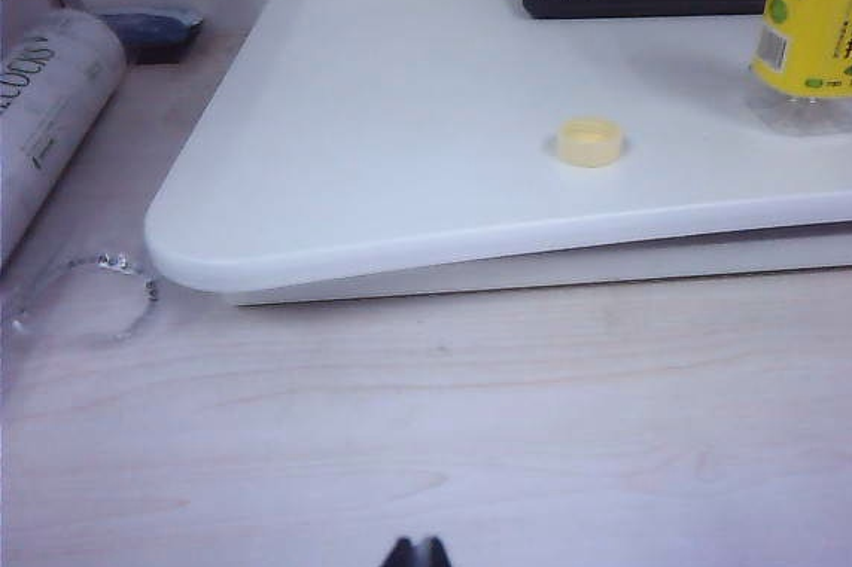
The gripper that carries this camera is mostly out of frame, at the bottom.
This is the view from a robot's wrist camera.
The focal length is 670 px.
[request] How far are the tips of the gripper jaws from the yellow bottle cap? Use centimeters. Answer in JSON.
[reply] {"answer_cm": 27.7}
